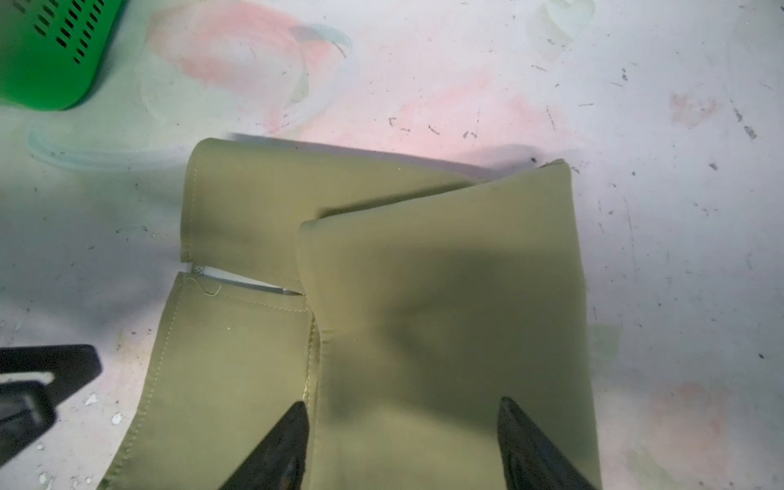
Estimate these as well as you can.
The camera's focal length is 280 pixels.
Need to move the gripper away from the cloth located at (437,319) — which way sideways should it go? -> left
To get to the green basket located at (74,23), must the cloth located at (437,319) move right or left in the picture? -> left
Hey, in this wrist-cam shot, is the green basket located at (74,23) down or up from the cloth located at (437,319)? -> up
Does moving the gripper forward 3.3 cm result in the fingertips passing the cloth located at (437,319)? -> nope
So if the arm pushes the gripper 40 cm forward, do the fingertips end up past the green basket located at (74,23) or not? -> yep
